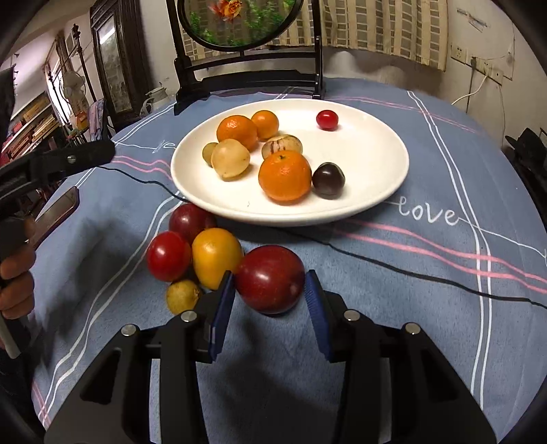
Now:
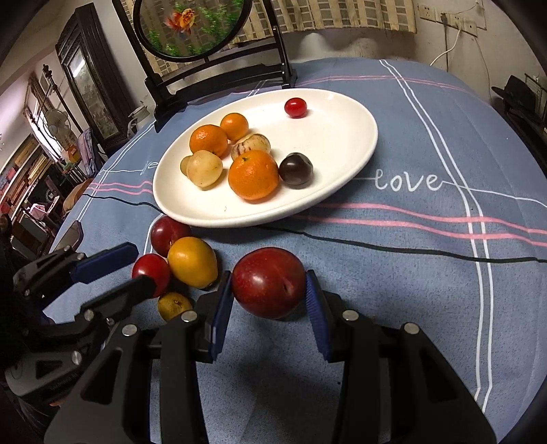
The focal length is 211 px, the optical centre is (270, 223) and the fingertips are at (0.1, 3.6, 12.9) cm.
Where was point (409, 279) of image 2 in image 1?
[423, 303]
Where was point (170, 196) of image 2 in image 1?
[190, 179]
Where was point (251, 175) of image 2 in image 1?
[287, 174]
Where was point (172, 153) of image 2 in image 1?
[195, 137]
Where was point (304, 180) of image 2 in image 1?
[335, 191]
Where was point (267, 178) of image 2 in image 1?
[301, 181]
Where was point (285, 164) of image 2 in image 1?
[321, 171]
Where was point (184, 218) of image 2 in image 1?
[204, 204]
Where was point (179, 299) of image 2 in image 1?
[196, 289]
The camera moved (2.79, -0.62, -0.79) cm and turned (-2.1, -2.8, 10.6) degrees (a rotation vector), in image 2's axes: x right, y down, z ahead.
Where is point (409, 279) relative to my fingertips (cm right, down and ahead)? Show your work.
Same point in image 1: (423, 303)
Lens distortion: too large to triangulate
Depth ≈ 11.3 cm
Right of the camera ≈ 9.1 cm
Down from the camera ≈ 3.7 cm
From the fingertips = (right, down, depth) - fingertips = (9.1, 3.7, 11.3) - (0.1, 3.6, 12.9) = (9.0, 0.1, -1.6) cm
Is that point where the fingertips would close? no
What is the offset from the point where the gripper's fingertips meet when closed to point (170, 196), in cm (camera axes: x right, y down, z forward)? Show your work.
Same point in image 1: (190, 179)
Lens distortion: too large to triangulate
Depth ≈ 20.3 cm
Right of the camera ≈ -10.6 cm
Down from the camera ≈ -2.8 cm
From the fingertips = (right, down, depth) - fingertips = (-10.6, -2.8, 20.3) - (0.1, 3.6, 12.9) = (-10.7, -6.4, 7.4) cm
Is that point where the fingertips would close? no
